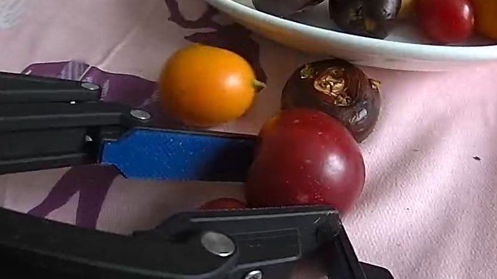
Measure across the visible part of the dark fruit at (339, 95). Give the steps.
Real span ≈ 3.9 cm
Edges: (291, 74), (379, 113)
Span in pixels = √((379 − 291)² + (113 − 74)²) = 96 px
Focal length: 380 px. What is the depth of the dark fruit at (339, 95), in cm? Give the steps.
Depth = focal length × real span / span in pixels = 380 × 3.9 / 96 = 15.4 cm
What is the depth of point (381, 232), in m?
0.127
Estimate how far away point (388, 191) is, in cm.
13.7
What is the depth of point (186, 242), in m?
0.074
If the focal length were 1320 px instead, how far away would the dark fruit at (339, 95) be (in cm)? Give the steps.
Depth = focal length × real span / span in pixels = 1320 × 3.9 / 96 = 53.6 cm
